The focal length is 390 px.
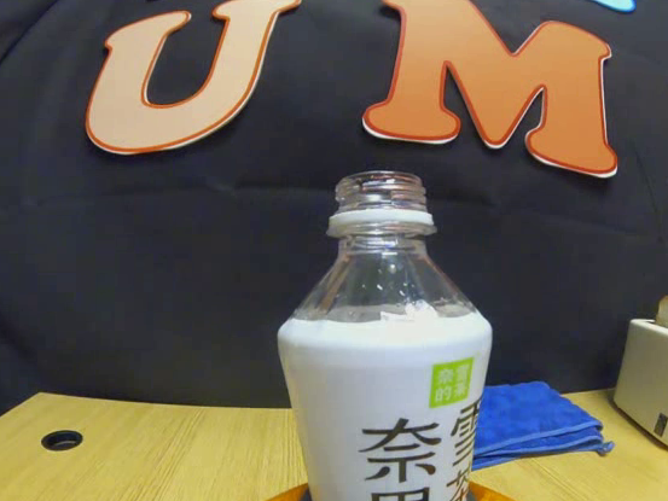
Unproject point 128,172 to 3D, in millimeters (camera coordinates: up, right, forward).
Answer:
(135, -280, 469)

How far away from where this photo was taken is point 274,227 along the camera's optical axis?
0.480m

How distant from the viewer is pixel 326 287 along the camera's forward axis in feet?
0.323

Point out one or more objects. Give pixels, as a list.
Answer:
- uncapped water bottle (385, 418)

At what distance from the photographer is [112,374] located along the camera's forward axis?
471 mm

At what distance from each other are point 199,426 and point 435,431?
42.6 cm

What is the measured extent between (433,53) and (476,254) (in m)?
0.334

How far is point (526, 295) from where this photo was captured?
0.493 m

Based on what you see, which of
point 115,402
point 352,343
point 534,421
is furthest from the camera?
point 115,402

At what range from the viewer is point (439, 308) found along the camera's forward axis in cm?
8.6

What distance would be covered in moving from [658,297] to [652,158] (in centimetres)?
28.3

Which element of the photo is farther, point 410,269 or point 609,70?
point 609,70

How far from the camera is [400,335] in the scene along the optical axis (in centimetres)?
7.9

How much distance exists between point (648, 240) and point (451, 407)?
645 millimetres

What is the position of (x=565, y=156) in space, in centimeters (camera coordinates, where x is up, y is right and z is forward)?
(17.7, 32.9, 48.4)

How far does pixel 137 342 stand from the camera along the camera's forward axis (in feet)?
1.555

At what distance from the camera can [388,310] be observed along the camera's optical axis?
0.085 metres

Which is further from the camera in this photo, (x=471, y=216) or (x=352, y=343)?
(x=471, y=216)
